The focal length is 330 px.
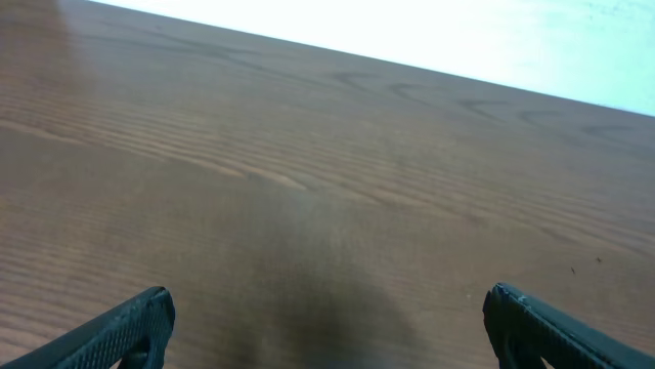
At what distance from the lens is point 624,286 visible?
0.298 m

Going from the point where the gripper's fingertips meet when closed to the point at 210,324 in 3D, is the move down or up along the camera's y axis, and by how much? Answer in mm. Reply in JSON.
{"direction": "down", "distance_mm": 59}

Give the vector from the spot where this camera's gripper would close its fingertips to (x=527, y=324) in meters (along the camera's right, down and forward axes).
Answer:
(0.047, -0.001, -0.019)

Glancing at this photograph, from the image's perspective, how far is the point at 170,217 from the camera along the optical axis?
0.277 meters

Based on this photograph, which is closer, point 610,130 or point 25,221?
point 25,221

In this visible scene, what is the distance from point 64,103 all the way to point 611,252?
0.595 meters

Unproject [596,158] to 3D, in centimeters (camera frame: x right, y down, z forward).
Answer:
(36.5, -3.7, 45.2)

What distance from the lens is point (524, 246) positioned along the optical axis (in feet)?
1.034

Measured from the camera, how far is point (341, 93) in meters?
0.471

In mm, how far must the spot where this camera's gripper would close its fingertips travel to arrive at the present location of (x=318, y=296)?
160

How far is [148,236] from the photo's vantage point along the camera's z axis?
261 millimetres

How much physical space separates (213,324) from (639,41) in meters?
0.709

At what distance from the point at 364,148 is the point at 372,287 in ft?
0.586

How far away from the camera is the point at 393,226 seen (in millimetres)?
308

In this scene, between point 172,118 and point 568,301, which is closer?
point 568,301

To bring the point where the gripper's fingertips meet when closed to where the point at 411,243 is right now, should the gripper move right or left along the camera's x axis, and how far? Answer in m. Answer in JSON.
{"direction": "right", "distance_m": 0.074}

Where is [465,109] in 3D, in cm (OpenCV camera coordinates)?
(20.2, -11.4, 49.8)

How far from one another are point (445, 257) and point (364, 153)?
14.8 centimetres

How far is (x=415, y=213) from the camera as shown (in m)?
0.324

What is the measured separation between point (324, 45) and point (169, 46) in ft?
0.828

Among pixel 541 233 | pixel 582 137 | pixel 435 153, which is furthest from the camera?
pixel 582 137

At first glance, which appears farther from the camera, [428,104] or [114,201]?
[428,104]

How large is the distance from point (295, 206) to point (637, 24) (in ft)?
1.950

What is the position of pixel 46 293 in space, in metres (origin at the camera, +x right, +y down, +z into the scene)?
(-0.188, 0.072, 0.218)

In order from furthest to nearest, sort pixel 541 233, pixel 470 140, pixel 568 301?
pixel 470 140, pixel 541 233, pixel 568 301

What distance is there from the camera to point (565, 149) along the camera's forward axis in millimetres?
457

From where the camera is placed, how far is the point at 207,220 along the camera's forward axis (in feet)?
0.918
